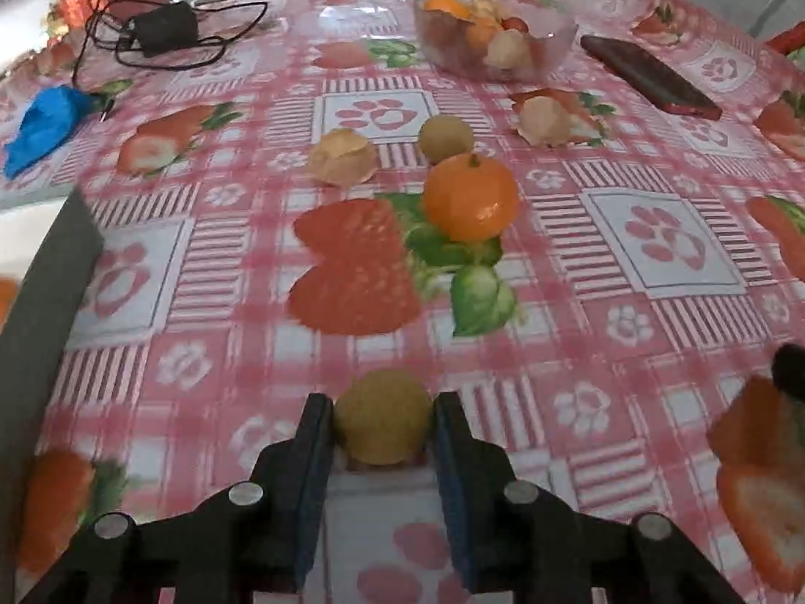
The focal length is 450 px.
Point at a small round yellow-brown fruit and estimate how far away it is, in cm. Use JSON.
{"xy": [383, 415], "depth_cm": 10.5}
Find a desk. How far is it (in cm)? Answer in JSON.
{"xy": [649, 163], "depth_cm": 22.3}
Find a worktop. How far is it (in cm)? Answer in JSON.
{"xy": [539, 309], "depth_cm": 15.3}
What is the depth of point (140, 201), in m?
0.204
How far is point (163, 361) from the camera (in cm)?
14.1
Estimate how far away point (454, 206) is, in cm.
16.1
